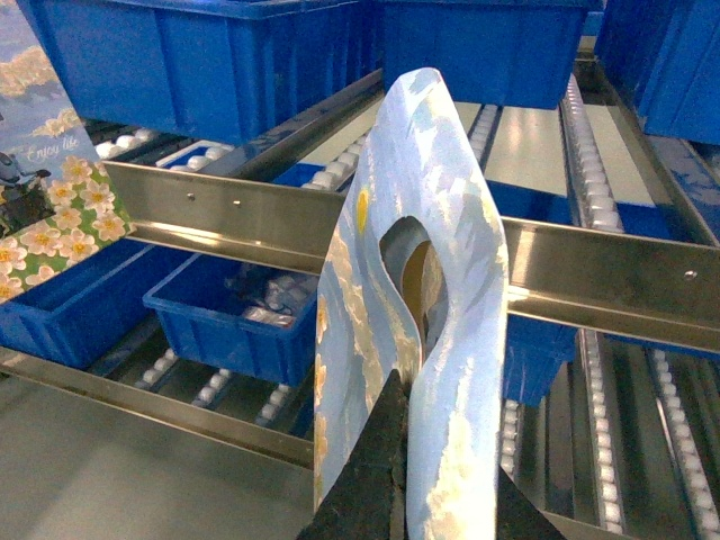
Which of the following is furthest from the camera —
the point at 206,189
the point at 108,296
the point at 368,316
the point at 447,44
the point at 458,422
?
the point at 108,296

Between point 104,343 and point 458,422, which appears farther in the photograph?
point 104,343

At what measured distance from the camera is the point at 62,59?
2.060 feet

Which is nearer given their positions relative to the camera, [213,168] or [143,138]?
[213,168]

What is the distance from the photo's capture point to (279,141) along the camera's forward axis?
59.1 centimetres

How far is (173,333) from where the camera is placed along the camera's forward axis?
3.089ft

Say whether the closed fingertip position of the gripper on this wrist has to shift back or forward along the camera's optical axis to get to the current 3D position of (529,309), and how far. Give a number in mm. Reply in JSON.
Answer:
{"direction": "forward", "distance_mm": 332}

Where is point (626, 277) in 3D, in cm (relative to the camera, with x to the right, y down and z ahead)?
(22.7, 0.1, 39.4)

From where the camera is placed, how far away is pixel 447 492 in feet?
0.218

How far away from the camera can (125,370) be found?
101.0cm

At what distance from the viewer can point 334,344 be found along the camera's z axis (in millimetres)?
164

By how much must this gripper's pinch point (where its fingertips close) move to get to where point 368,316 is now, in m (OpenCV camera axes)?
(-0.009, -0.012, 0.022)

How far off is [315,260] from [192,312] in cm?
49.0

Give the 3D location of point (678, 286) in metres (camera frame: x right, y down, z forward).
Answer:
(0.266, 0.009, 0.382)

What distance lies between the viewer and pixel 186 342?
0.950 m

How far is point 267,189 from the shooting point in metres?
0.487

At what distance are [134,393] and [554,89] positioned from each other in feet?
3.377

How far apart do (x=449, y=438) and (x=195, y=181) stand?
1.645ft

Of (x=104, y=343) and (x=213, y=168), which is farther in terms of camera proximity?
(x=104, y=343)

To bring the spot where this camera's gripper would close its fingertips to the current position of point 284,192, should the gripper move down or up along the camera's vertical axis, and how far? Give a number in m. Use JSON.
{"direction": "up", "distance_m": 0.112}

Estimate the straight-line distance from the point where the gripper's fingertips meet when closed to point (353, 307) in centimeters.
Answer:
4.3

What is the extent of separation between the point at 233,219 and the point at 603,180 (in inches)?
19.00

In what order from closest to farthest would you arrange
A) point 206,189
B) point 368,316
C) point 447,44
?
point 368,316 → point 206,189 → point 447,44

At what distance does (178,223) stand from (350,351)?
46.5 centimetres

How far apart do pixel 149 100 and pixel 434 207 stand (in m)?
0.667

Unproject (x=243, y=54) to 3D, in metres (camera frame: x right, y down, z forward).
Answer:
(-0.151, -0.268, 0.541)

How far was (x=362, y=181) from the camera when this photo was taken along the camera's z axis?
131 mm
